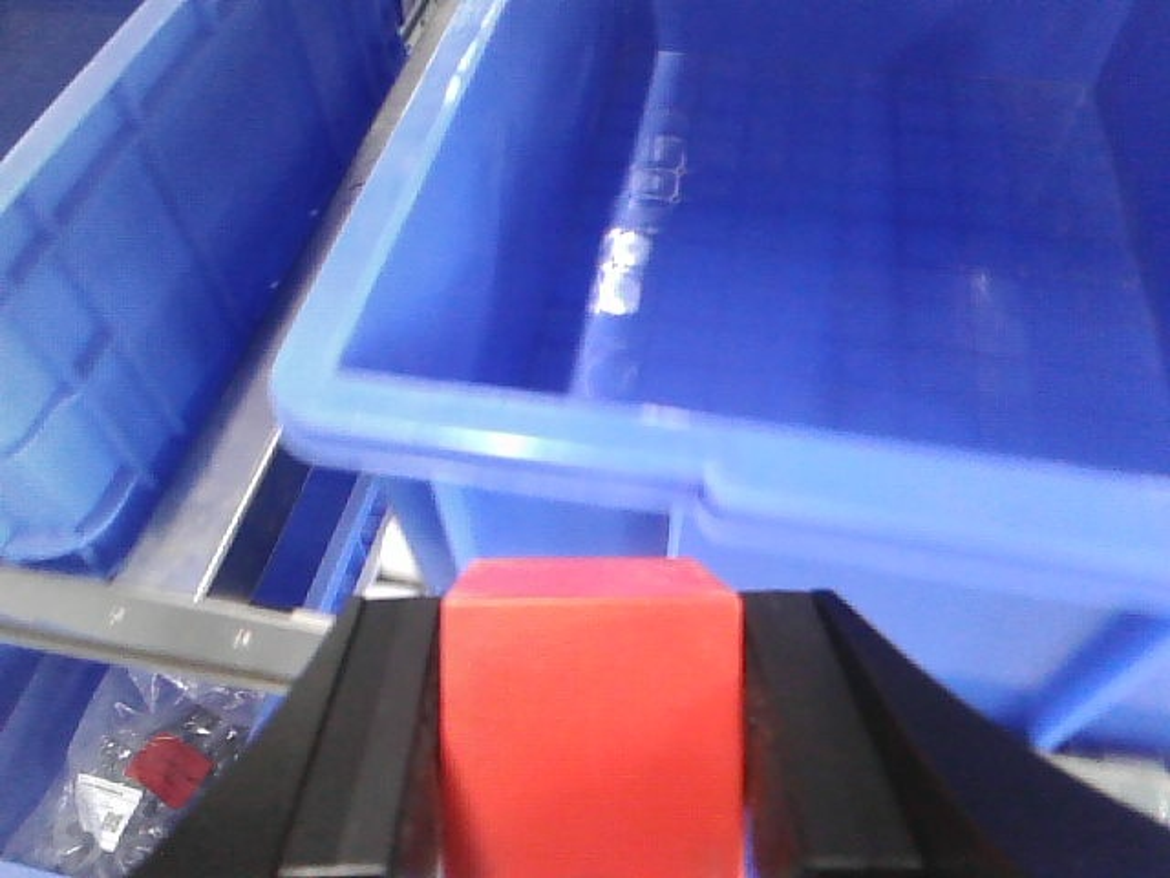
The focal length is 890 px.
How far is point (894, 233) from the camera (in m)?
0.514
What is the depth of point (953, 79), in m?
0.605
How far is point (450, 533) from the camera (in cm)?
28.1
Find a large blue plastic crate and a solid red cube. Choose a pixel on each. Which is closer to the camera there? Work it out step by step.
Large blue plastic crate: pixel (781, 293), depth: about 48.7 cm
Solid red cube: pixel (595, 672), depth: about 9.6 cm
Compare the depths: 9.6 < 48.7
Closer: solid red cube
